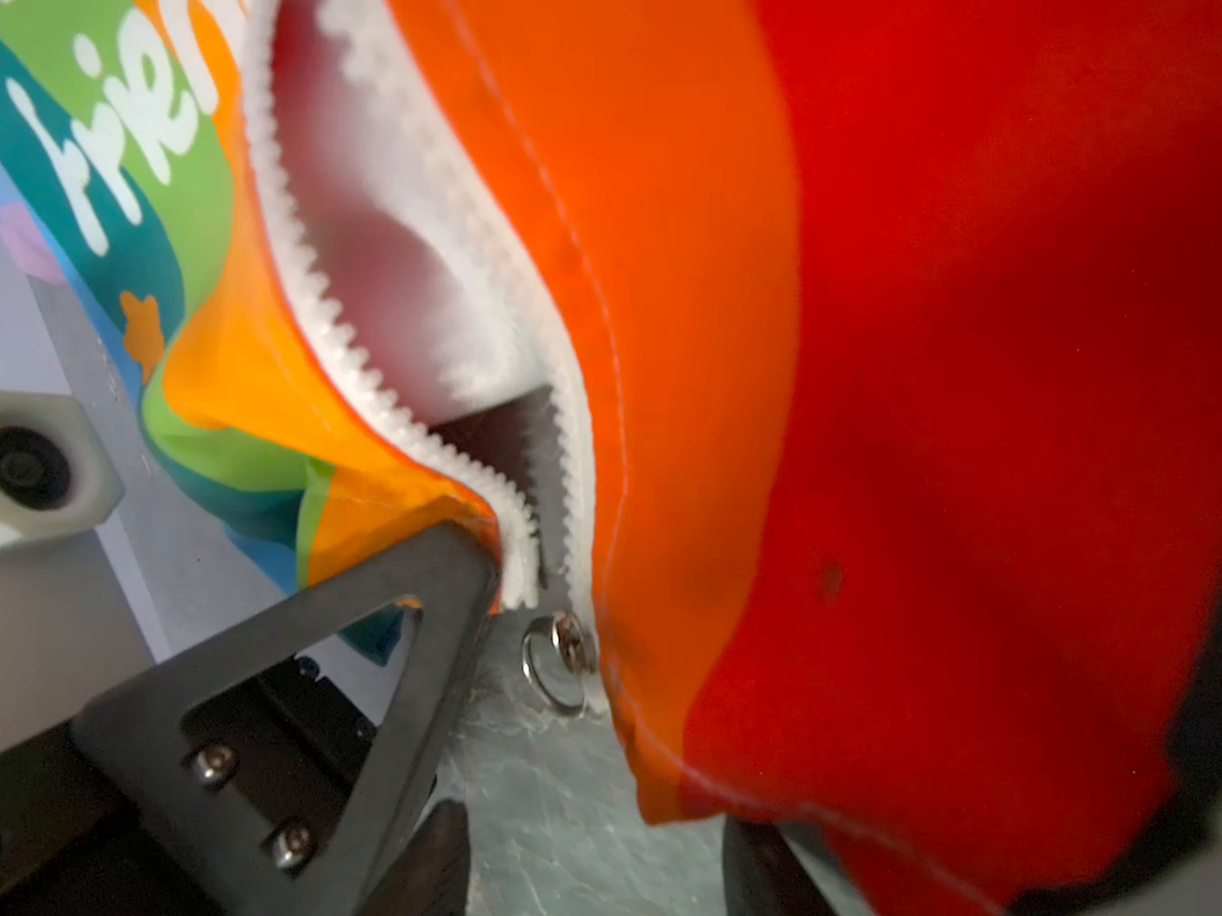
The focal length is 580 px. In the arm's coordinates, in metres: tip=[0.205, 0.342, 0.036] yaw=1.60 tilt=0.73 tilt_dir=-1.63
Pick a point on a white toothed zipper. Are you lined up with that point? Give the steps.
White toothed zipper: at (388, 419)
Spot straight below the gripper: (668, 746)
Gap right in the picture ≈ -0.036 m
Gap up in the picture ≈ 0.058 m
Picture right, in the arm's axes = (cos(yaw), sin(yaw)) = (cos(1.60), sin(1.60)) = (-0.029, 1.000)
Picture up, in the arm's axes = (-sin(yaw), cos(yaw)) = (-1.000, -0.029)
Move = gap right × picture right + gap up × picture up = -0.036 × (-0.029, 1.000) + 0.058 × (-1.000, -0.029) = (-0.057, -0.038) m
Goal = tip + move = (0.205, 0.342) + (-0.057, -0.038) = (0.148, 0.304) m
Length of the move = √((-0.057)² + (-0.038)²) = 0.069 m
Lined up (within 0.02 m)? 0.069 ≥ 0.02, so no
